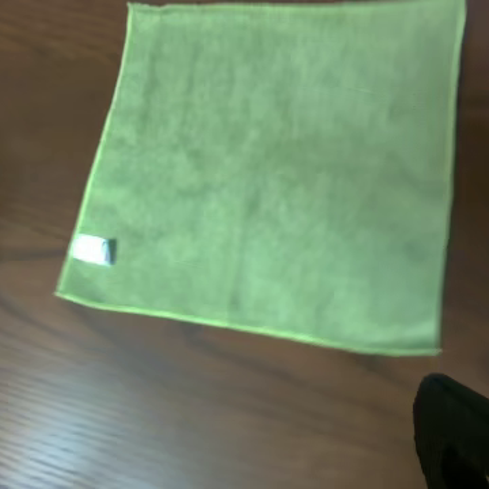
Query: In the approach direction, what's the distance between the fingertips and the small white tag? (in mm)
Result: 269 mm
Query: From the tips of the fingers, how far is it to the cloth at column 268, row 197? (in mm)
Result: 294 mm
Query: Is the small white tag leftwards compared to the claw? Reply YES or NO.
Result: YES
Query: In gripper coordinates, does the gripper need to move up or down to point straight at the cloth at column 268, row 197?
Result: down
